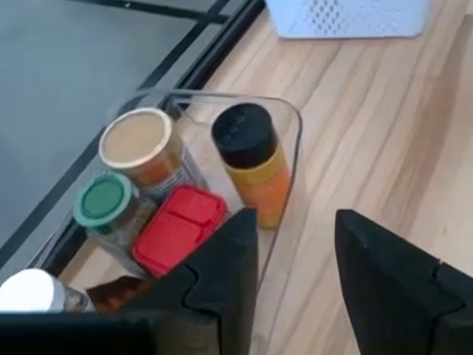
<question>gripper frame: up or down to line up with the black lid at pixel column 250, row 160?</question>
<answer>down</answer>
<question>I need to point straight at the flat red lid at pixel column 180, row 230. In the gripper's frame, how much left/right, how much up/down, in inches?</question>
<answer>2.6 inches left, then 3.7 inches down</answer>
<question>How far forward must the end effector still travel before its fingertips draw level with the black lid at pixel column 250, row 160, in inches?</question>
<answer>about 7.2 inches</answer>
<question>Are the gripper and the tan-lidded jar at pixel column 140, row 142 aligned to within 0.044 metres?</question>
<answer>no</answer>
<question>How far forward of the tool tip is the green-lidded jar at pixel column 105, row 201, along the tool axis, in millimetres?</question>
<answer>about 169 millimetres</answer>
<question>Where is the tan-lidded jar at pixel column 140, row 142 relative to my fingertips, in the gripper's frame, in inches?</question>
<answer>3.9 inches left, then 1.7 inches down, then 8.0 inches forward</answer>
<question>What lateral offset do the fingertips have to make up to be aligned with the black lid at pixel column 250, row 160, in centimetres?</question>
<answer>1.7 centimetres left</answer>
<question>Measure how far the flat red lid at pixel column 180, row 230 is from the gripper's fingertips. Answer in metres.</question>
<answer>about 0.201 metres</answer>
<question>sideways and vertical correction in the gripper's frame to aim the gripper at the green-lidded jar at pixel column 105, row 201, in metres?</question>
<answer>0.116 metres left, then 0.074 metres down</answer>
